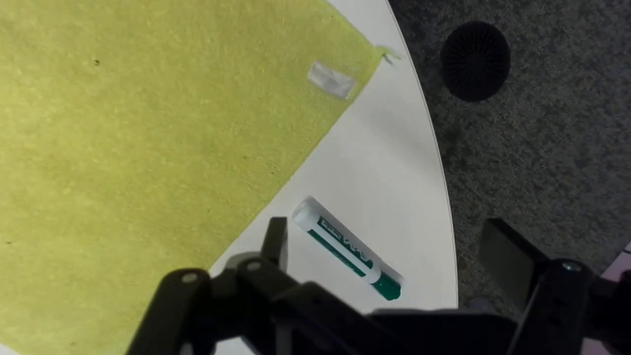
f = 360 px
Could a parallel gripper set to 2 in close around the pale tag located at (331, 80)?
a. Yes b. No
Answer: a.
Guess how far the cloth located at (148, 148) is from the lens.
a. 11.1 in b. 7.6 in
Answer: a.
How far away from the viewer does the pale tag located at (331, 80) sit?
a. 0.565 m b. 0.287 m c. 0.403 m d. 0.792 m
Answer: b.
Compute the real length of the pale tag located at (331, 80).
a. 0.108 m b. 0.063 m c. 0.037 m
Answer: c.
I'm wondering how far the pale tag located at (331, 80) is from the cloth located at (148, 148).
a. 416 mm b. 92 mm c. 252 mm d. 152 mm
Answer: d.
